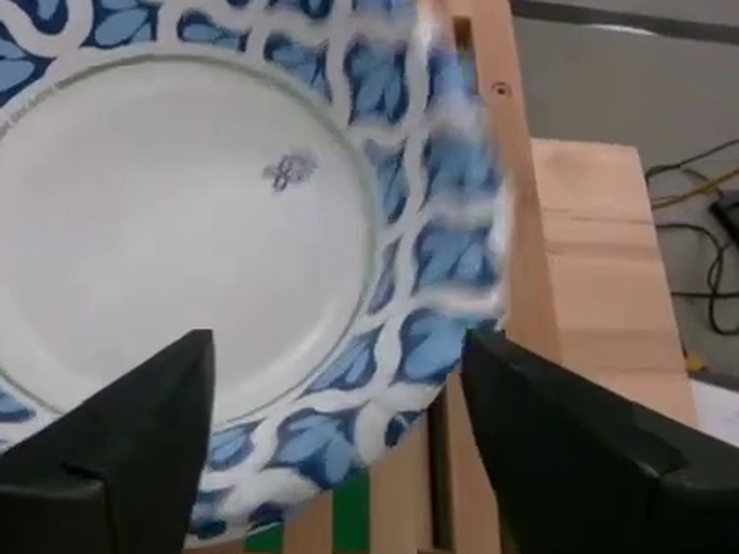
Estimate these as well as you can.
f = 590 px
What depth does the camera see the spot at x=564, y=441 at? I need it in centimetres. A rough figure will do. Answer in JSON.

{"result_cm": 8}

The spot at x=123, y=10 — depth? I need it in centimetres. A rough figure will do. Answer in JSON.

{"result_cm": 19}

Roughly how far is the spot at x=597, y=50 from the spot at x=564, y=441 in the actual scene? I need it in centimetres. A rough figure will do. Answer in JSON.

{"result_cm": 186}

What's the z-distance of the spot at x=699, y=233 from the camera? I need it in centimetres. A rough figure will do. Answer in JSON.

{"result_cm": 159}

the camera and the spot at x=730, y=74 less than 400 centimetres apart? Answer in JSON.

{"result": true}

